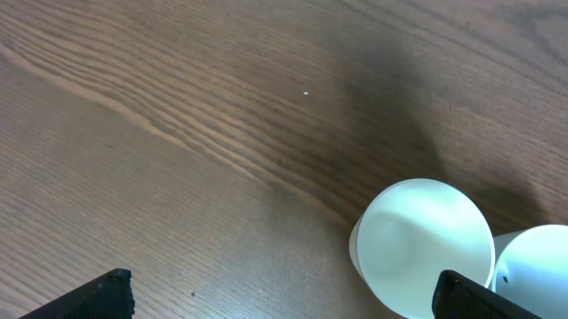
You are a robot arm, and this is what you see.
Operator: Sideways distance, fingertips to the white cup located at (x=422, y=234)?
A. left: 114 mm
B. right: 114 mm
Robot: B.
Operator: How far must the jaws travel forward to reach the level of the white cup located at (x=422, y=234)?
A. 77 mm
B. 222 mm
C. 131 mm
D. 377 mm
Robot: C.
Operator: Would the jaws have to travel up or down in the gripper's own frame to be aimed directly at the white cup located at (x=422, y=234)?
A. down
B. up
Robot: A.
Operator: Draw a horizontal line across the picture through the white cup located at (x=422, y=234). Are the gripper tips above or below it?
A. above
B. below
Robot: B.
